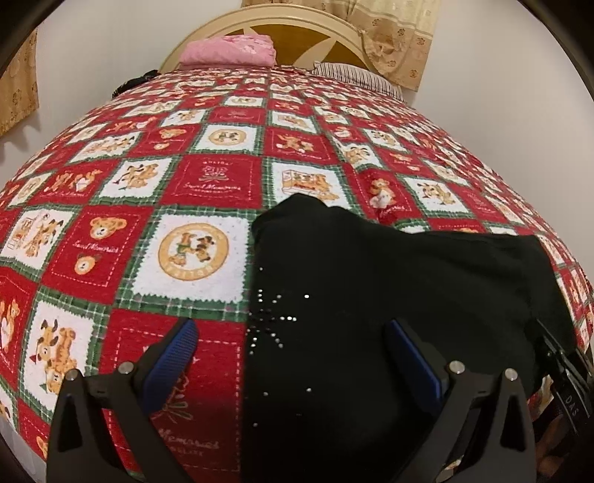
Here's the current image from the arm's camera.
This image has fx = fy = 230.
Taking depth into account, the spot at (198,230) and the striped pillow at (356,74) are 140.5 centimetres apart.
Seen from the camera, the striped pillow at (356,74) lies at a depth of 99.1 centimetres.
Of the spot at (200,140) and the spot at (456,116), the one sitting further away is the spot at (456,116).
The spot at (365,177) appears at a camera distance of 24.5 centimetres.
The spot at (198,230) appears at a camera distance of 15.1 centimetres.
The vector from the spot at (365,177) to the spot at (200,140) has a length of 20.4 centimetres.
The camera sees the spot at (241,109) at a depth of 32.0 centimetres.
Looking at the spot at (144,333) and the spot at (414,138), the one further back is the spot at (414,138).
